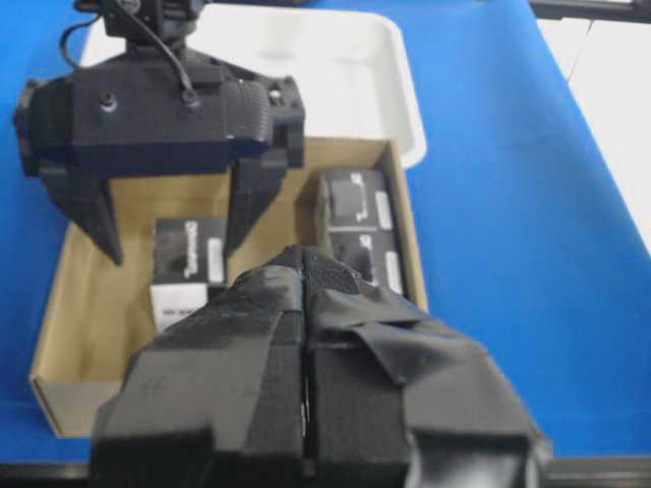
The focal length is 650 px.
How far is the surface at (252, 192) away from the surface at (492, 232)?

The Euclidean distance from the surface at (252, 192) to the surface at (492, 232) measures 0.257 m.

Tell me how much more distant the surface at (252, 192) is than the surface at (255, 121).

Measured from the camera, the surface at (252, 192) sits behind the surface at (255, 121) by 0.058 m.

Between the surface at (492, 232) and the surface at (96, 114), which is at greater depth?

Between the surface at (492, 232) and the surface at (96, 114), the greater distance from the camera belongs to the surface at (492, 232).

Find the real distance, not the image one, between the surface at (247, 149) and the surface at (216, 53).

The distance from the surface at (247, 149) to the surface at (216, 53) is 0.391 m.

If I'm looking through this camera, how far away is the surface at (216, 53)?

As far as I can tell, the surface at (216, 53) is 0.649 m from the camera.

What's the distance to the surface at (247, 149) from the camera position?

In this image, the depth of the surface at (247, 149) is roughly 0.292 m.

